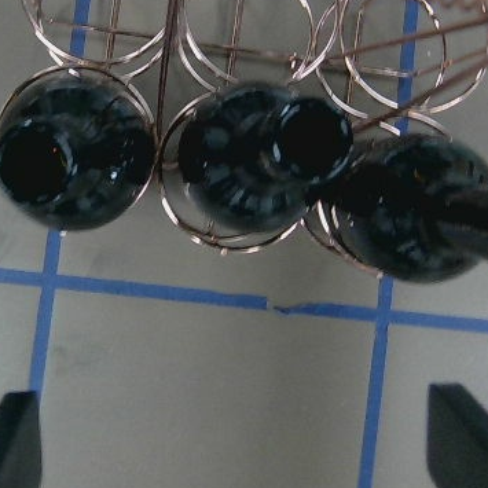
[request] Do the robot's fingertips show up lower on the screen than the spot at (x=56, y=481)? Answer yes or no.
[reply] No.
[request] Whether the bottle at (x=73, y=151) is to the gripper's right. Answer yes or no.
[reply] No
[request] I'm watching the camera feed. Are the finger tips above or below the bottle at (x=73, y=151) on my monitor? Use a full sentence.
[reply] In the image, the finger tips are below the bottle at (x=73, y=151).
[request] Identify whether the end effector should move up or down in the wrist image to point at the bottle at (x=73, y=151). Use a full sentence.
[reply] In my own camera frame, to point at the bottle at (x=73, y=151) I have to go up.
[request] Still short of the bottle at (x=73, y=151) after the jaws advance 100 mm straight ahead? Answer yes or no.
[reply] No
